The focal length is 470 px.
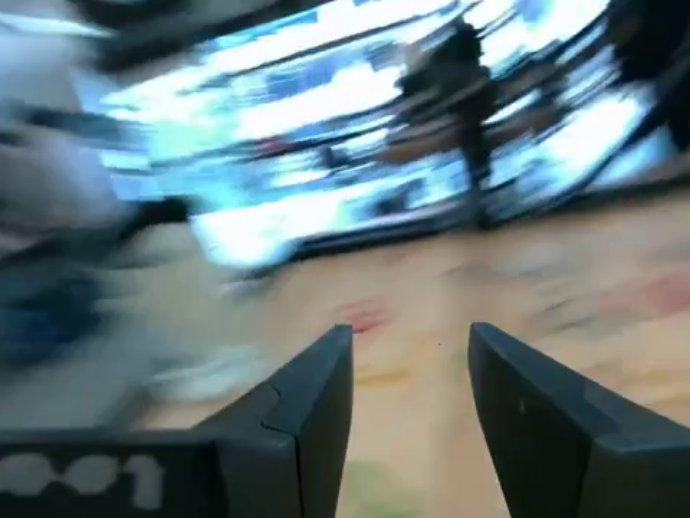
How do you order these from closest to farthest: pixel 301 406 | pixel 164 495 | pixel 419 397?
pixel 164 495 < pixel 301 406 < pixel 419 397

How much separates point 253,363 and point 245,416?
47.6 centimetres

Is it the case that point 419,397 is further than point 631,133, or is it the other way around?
point 631,133

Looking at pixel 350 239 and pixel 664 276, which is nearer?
pixel 664 276

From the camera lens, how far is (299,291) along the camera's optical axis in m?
0.723

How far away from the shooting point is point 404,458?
336 mm

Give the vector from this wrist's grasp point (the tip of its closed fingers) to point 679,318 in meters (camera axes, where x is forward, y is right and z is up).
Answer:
(0.281, 0.278, -0.032)

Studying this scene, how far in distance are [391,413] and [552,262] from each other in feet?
1.022

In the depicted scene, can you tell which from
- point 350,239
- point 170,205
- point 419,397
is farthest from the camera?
point 350,239

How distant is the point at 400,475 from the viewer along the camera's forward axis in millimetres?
321

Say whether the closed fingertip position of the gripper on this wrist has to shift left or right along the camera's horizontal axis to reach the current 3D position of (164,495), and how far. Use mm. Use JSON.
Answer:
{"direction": "left", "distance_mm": 31}

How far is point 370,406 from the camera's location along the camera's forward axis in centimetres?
40.5

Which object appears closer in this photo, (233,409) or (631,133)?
(233,409)

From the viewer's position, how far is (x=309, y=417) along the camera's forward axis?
0.064 m

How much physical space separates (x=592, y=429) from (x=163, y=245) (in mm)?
448

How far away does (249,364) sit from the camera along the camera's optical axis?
52.1 centimetres

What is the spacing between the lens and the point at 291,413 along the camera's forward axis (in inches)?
2.56

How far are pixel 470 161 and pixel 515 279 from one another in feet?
0.847

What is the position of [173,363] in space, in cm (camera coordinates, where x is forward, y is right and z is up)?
(53.2, -19.2, -11.7)

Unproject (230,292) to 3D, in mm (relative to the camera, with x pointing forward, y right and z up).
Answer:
(500, -120, -36)

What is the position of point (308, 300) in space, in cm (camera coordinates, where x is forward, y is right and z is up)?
(68.1, -5.2, -5.9)

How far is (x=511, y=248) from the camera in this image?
652 millimetres

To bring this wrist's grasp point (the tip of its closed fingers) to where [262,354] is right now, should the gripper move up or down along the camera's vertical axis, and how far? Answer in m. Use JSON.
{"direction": "down", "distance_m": 0.092}

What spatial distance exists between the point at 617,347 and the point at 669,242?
0.235m

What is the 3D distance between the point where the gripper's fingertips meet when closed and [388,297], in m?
0.507

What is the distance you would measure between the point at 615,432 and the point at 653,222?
658mm

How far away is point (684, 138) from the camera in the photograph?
0.669 meters
